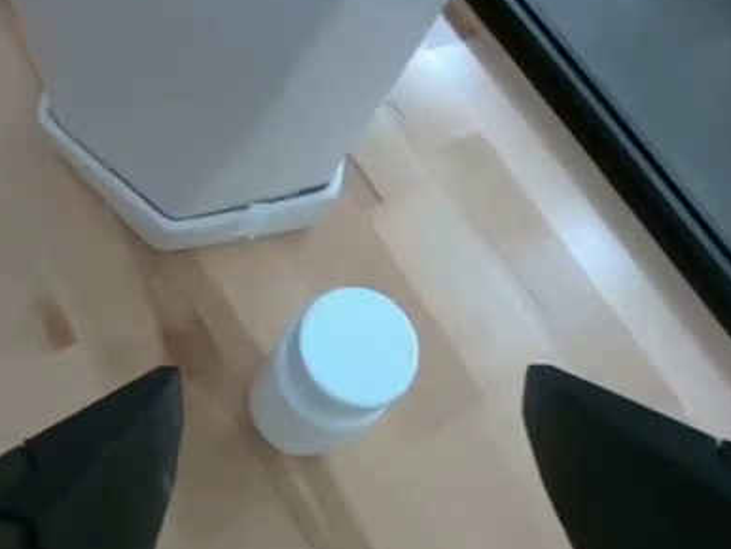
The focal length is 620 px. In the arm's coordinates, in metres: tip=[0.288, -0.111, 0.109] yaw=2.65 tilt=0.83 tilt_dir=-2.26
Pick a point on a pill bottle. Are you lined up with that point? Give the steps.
Pill bottle: pixel (339, 368)
Going straight down, the gripper lands at: (267, 495)
Error right in the picture ≈ 0.008 m
Error up in the picture ≈ 0.025 m
Picture right, in the arm's axes = (cos(yaw), sin(yaw)) = (cos(2.65), sin(2.65)) = (-0.882, 0.472)
Picture up, in the arm's axes = (-sin(yaw), cos(yaw)) = (-0.472, -0.882)
Move = error right × picture right + error up × picture up = 0.008 × (-0.882, 0.472) + 0.025 × (-0.472, -0.882) = (-0.019, -0.018) m
Goal = tip + move = (0.288, -0.111) + (-0.019, -0.018) = (0.269, -0.129) m
Length of the move = √((-0.019)² + (-0.018)²) = 0.026 m
Lined up (within 0.02 m)? 0.026 ≥ 0.02, so no
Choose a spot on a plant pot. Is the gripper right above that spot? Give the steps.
Plant pot: pixel (220, 70)
Going straight down, the gripper lands at: (267, 495)
Error right in the picture ≈ -0.031 m
Error up in the picture ≈ 0.090 m
Picture right, in the arm's axes = (cos(yaw), sin(yaw)) = (cos(2.65), sin(2.65)) = (-0.882, 0.472)
Picture up, in the arm's axes = (-sin(yaw), cos(yaw)) = (-0.472, -0.882)
Move = error right × picture right + error up × picture up = -0.031 × (-0.882, 0.472) + 0.090 × (-0.472, -0.882) = (-0.015, -0.094) m
Goal = tip + move = (0.288, -0.111) + (-0.015, -0.094) = (0.273, -0.205) m
Length of the move = √((-0.015)² + (-0.094)²) = 0.095 m
Lined up (within 0.02 m)? 0.095 ≥ 0.02, so no
